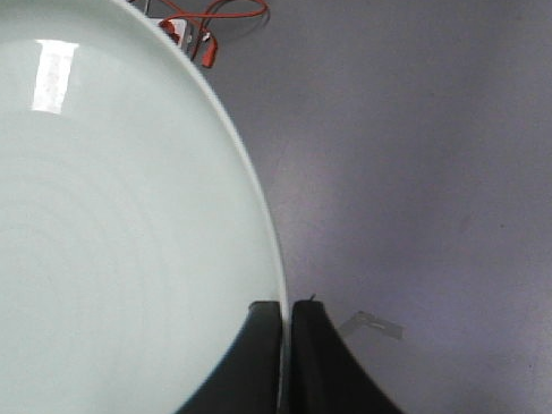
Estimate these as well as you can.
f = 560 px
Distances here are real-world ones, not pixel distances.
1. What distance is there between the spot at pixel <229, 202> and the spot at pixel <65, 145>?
51 mm
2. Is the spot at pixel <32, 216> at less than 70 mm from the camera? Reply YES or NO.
NO
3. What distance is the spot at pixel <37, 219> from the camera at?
162 mm
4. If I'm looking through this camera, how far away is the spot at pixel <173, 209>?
153 mm
